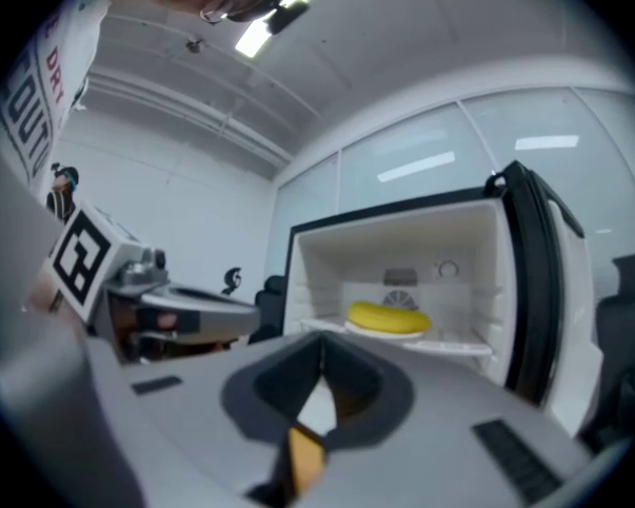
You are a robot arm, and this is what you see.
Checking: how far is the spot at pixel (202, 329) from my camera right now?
Roughly 9.6 centimetres from the viewpoint.

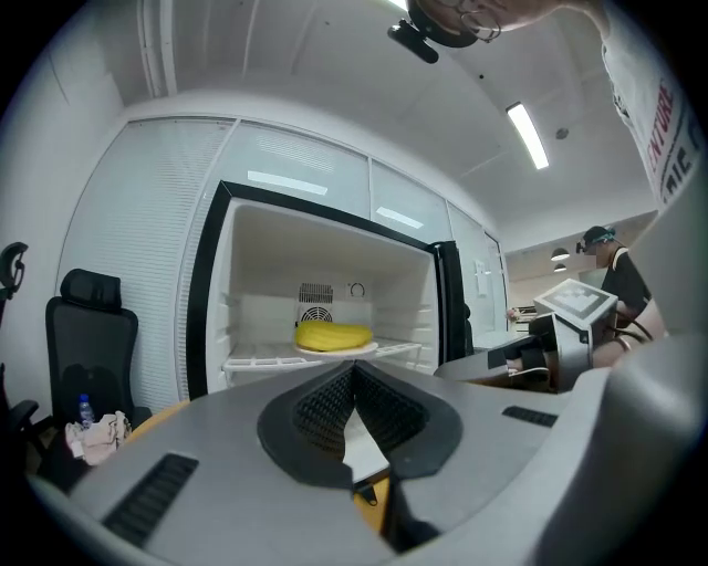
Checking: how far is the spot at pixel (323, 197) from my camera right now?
Roughly 100.7 centimetres from the viewpoint.

